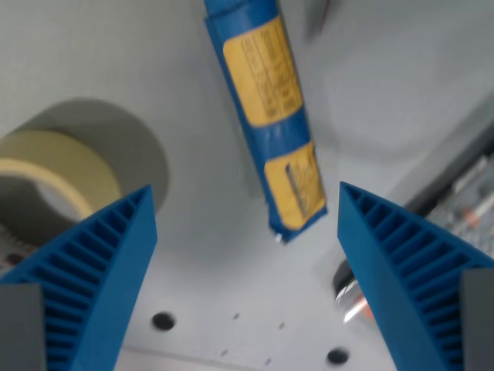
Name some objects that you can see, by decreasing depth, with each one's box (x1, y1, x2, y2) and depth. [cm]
- masking tape roll: [0, 131, 121, 219]; 26.5 cm
- blue battery pack: [205, 0, 327, 242]; 24.5 cm

